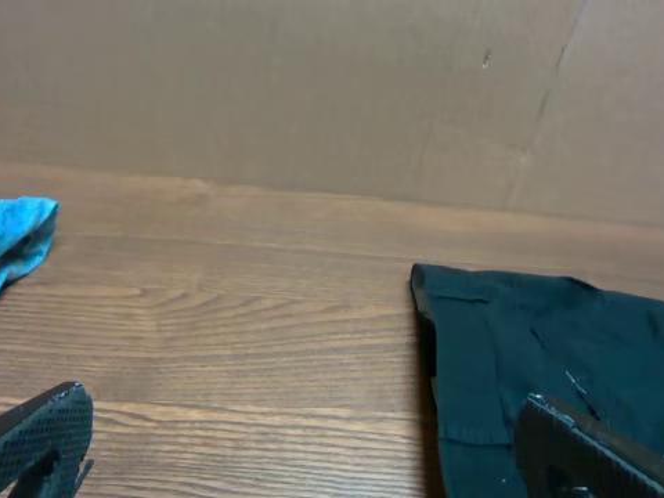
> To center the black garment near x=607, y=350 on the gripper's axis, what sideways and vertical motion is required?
right by 0.232 meters; down by 0.149 meters
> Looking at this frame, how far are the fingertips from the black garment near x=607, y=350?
around 0.344 meters
